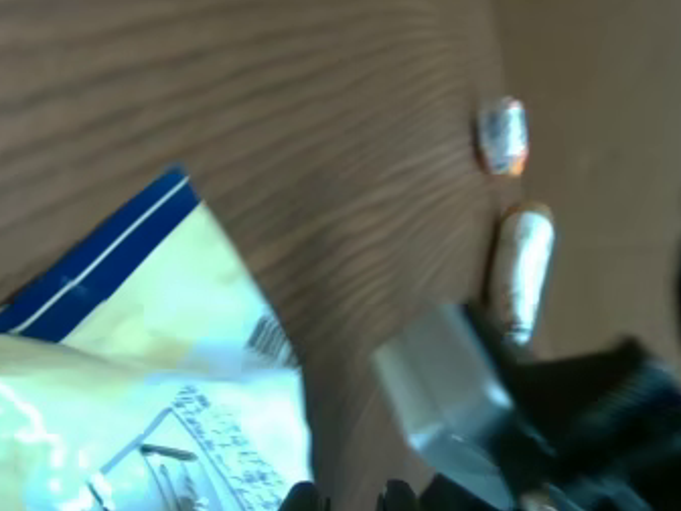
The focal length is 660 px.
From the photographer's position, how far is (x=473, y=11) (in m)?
0.65

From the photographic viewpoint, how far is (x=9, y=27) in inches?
5.56

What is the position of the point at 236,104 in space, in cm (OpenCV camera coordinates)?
(-3.5, -5.0, 22.2)

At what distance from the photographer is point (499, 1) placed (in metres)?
0.78

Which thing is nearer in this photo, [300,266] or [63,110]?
[63,110]

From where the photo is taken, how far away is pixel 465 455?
138 millimetres

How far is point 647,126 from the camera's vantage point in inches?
30.06

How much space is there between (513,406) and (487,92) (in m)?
0.57

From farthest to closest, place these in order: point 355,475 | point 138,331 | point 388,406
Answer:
point 388,406 → point 355,475 → point 138,331

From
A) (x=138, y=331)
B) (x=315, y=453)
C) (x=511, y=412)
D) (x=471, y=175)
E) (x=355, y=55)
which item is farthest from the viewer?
(x=471, y=175)

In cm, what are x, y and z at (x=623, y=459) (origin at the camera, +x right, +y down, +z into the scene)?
(6.3, 4.5, 14.3)

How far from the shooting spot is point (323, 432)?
24.5 cm

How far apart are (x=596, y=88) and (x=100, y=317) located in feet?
2.44

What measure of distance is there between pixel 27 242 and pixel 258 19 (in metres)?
0.14

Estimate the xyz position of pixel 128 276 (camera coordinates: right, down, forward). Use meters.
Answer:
(-0.051, 0.005, 0.160)

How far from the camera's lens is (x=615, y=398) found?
0.14 meters

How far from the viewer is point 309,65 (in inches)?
11.02

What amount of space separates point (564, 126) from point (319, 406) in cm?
64.9

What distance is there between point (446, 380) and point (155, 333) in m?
0.07

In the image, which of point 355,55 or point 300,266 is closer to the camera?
point 300,266

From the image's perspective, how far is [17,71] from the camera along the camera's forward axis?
14.2cm

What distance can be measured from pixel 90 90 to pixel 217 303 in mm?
64
